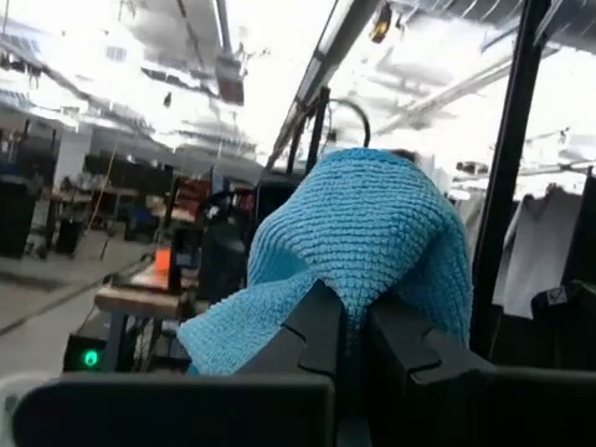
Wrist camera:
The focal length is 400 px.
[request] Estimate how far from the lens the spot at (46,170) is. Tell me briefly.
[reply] Roughly 17.3 ft from the viewpoint.
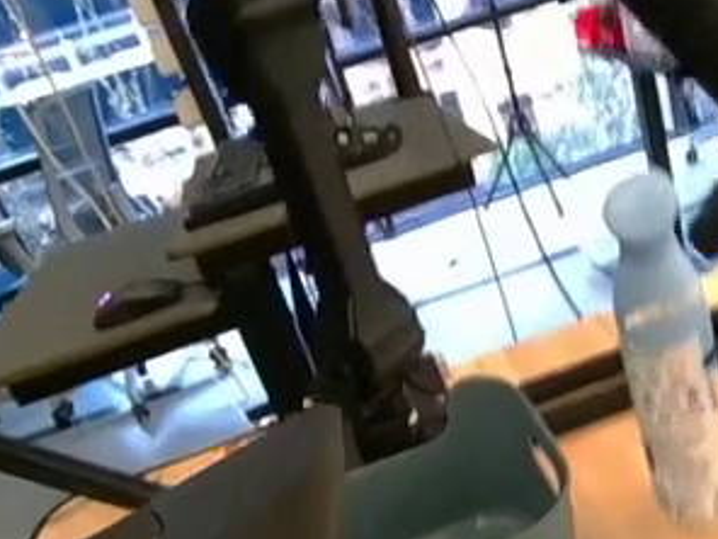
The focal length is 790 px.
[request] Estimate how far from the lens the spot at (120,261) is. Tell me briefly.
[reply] Roughly 4.5 ft from the viewpoint.
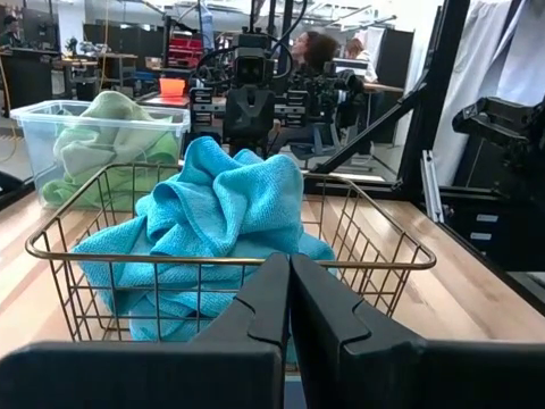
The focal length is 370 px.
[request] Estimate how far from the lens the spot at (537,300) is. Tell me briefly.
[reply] Roughly 1.5 ft from the viewpoint.
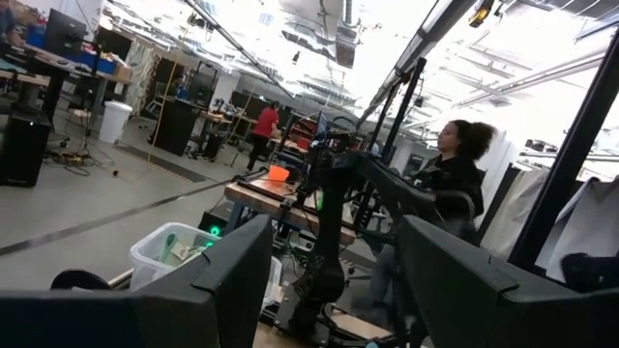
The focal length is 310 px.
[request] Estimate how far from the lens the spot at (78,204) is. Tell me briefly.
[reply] Roughly 9.2 ft from the viewpoint.
